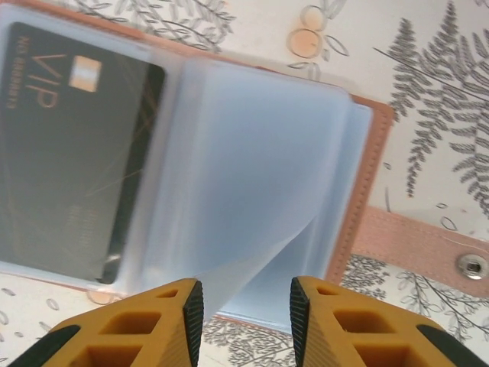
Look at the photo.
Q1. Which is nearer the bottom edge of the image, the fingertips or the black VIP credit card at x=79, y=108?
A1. the fingertips

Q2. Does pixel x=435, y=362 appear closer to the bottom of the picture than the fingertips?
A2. yes

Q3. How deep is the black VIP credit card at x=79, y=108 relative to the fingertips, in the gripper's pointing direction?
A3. approx. 0.040 m

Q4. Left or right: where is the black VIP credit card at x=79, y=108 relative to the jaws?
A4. left

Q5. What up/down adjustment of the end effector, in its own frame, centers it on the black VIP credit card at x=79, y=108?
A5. up by 0.048 m

